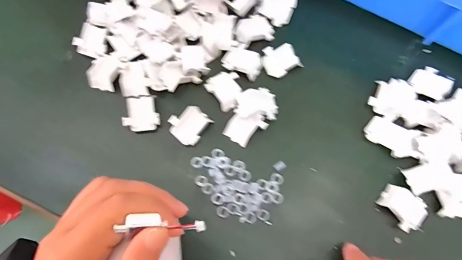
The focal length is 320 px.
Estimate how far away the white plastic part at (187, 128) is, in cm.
28.3
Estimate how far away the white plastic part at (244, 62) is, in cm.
30.5
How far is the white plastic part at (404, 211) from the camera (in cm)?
26.6
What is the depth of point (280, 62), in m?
0.30
